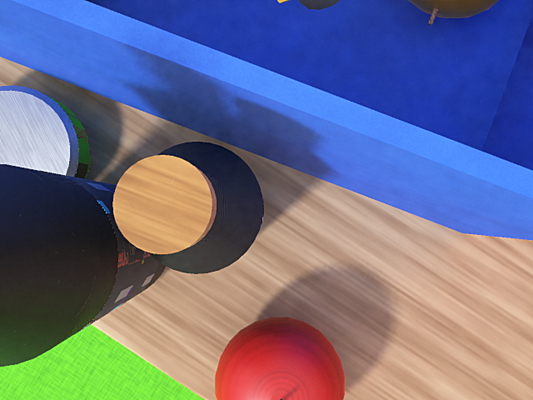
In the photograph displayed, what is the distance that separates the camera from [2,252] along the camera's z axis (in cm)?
19.2

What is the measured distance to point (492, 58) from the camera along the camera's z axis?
41.7 cm

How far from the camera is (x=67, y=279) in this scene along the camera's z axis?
0.22 m

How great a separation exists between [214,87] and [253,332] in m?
0.19

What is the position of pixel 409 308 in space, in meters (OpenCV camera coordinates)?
(0.096, 0.073, 0.416)

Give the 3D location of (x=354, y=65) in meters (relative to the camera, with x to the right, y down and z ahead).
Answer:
(0.059, -0.091, 0.417)

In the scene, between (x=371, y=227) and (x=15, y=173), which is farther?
(x=371, y=227)

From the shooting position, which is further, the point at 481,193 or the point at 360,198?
the point at 360,198

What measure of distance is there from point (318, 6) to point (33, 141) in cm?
22.2

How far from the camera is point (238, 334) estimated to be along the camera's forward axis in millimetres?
374

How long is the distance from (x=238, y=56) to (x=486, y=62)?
0.17 meters

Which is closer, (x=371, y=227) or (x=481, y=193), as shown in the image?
(x=481, y=193)

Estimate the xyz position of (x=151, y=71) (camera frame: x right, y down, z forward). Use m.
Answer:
(-0.044, -0.049, 0.235)

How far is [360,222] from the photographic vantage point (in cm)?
41.7

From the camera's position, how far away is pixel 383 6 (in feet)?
1.37

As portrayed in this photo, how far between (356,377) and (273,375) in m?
0.09

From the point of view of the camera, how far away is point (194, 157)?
0.829 ft

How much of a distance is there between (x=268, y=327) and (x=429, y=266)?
12.4cm

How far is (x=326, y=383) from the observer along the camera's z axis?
351mm

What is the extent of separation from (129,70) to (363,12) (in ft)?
0.71

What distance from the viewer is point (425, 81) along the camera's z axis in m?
0.42
